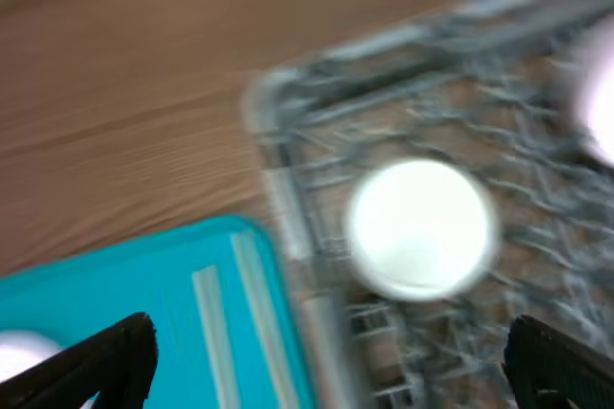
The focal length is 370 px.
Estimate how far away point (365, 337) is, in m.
0.33
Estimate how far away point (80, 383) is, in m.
0.07
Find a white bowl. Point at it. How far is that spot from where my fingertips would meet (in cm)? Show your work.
Where the fingertips would meet: at (328, 338), depth: about 9.5 cm
White bowl: at (421, 227), depth: about 25.3 cm
Ahead = object depth - fingertip depth = 25.3 - 9.5 = 15.8 cm
Right of the fingertips: about 6.3 cm
Down from the fingertips: about -1.8 cm
Straight-line distance = sqrt(ahead^2 + right^2 + down^2) = sqrt(15.8^2 + 6.3^2 + (-1.8)^2) = 17.1 cm
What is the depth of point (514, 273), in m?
0.33
